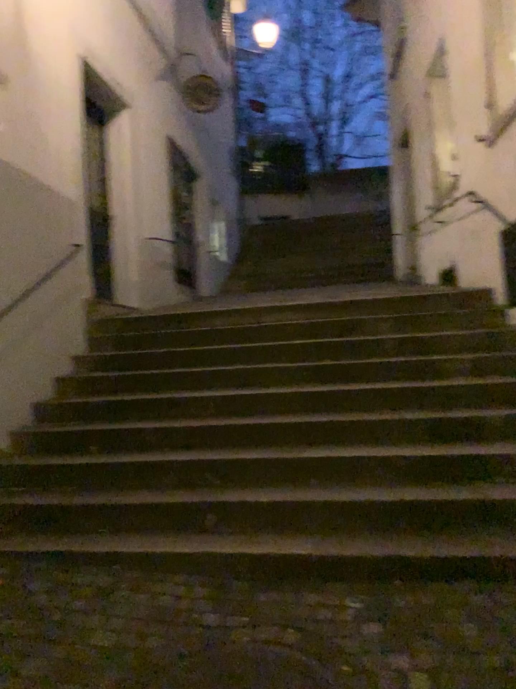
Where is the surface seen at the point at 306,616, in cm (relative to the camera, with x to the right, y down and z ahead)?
(20, 114, 232)

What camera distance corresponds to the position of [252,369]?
14.6 feet

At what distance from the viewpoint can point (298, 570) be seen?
8.70ft

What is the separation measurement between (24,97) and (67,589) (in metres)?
3.45

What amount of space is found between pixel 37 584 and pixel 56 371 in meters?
2.11

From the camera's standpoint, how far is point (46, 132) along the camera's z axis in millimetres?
4488

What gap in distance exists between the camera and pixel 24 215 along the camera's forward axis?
13.6ft

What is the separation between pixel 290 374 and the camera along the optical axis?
14.1 feet

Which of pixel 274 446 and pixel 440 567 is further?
pixel 274 446

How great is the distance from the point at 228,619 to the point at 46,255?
10.3ft

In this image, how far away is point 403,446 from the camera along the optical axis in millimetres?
3311

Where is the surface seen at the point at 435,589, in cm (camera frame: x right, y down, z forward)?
(76, 108, 242)

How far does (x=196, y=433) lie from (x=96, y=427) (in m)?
0.74

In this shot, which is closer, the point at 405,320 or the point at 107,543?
the point at 107,543

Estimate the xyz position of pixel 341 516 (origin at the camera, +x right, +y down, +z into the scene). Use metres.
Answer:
(0.44, 0.93, 2.93)

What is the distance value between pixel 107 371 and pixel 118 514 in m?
1.62

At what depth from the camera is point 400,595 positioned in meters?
2.41

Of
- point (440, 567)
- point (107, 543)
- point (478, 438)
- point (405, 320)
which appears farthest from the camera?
point (405, 320)

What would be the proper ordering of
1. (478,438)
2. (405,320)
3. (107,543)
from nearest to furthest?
1. (107,543)
2. (478,438)
3. (405,320)

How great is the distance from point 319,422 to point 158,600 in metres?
1.57

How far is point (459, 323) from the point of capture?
4.38m

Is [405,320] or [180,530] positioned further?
[405,320]

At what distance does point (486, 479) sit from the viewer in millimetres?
2984
